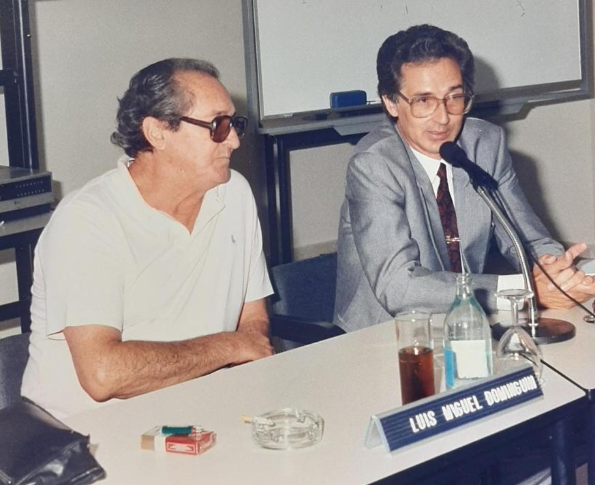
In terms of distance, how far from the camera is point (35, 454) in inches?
54.7

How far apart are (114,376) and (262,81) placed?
5.70 ft

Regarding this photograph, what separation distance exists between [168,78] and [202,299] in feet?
1.66

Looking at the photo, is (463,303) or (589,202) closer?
(463,303)

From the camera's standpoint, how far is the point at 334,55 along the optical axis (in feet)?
12.2

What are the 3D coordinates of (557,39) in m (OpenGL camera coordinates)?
(1.17, 0.91, -4.46)

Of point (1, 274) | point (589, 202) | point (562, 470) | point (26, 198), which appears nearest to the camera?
point (562, 470)

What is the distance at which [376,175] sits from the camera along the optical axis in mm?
2420

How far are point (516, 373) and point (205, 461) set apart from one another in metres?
0.54

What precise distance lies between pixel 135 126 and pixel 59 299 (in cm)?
47

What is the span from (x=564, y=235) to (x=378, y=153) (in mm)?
3209

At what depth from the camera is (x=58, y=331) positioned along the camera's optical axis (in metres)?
2.06

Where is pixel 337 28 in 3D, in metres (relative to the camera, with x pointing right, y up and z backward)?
(0.15, 0.80, -3.72)

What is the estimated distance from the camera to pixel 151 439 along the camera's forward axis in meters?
1.52

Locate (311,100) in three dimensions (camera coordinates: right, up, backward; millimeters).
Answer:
(53, 520, -3653)

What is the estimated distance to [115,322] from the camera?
2.08 m

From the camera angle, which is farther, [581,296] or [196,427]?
[581,296]

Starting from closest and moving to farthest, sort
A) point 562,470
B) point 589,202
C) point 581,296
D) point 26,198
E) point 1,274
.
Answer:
point 562,470 → point 581,296 → point 26,198 → point 1,274 → point 589,202

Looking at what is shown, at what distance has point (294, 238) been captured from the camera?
428cm

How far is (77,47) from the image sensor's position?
355 cm

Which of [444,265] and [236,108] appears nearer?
[444,265]

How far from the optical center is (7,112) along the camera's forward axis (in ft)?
10.1

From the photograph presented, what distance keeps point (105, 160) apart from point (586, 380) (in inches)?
93.1
